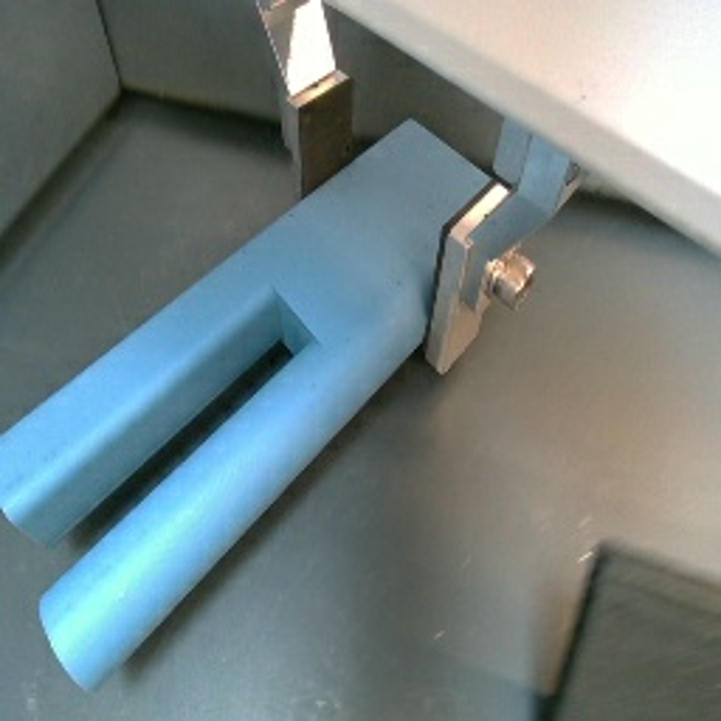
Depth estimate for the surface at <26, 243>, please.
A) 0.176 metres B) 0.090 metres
A
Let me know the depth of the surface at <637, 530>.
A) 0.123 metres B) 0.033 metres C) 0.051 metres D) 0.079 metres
A
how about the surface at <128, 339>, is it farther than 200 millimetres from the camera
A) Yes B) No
B
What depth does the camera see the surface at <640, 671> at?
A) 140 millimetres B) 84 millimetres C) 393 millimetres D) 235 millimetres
B
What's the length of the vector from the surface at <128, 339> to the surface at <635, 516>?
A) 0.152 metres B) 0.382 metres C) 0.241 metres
A
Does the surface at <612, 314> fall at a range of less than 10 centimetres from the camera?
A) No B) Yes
A
